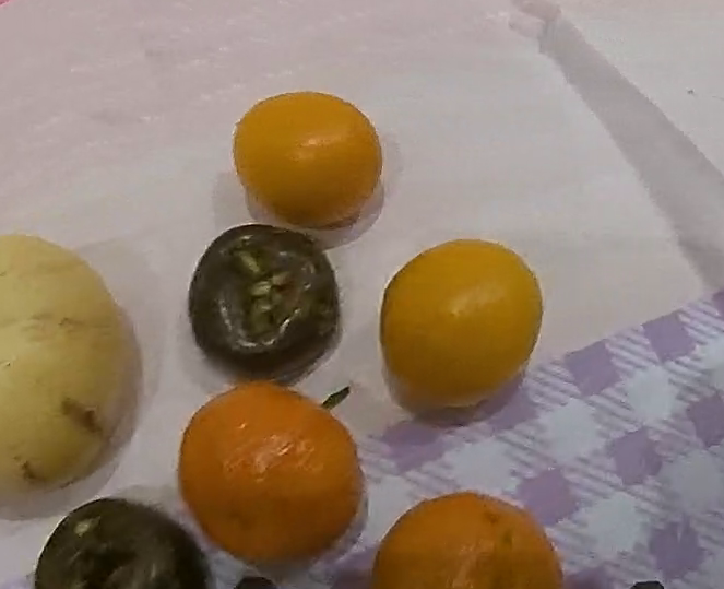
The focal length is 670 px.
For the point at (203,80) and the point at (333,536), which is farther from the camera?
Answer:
the point at (203,80)
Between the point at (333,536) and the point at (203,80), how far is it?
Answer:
16 cm
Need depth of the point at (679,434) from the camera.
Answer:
16 cm
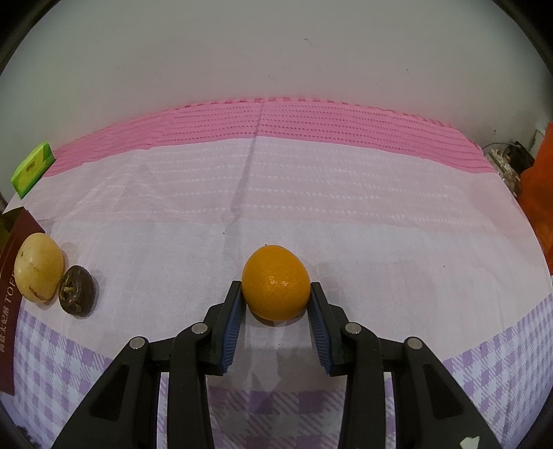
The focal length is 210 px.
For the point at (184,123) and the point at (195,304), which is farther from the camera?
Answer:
the point at (184,123)
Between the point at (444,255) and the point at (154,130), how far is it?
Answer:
39 cm
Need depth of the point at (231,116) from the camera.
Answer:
27 cm
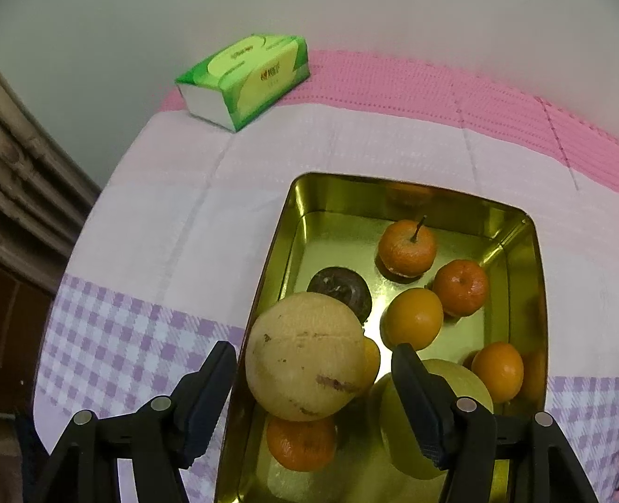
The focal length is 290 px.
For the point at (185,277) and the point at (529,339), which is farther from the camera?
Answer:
the point at (185,277)
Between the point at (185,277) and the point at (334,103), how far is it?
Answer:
23 cm
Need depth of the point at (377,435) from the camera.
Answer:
15 cm
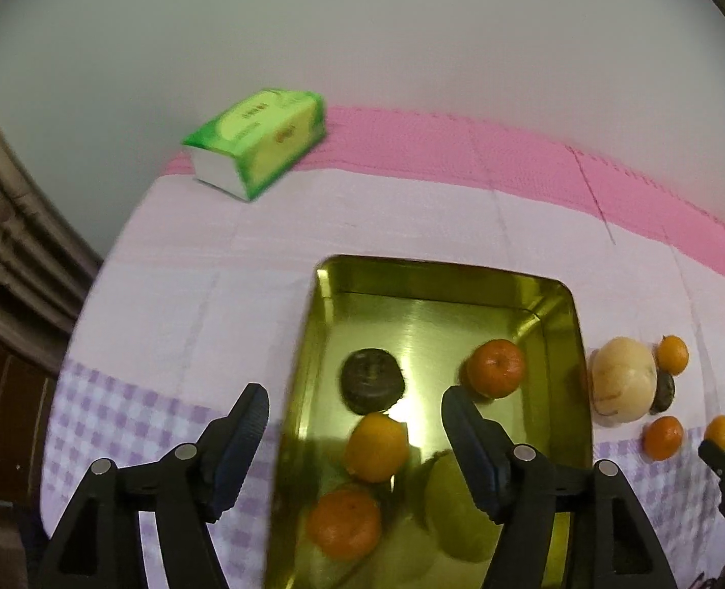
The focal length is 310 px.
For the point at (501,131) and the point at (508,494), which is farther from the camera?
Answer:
the point at (501,131)
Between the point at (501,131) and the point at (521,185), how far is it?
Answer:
11 cm
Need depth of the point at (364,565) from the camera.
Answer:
14 cm
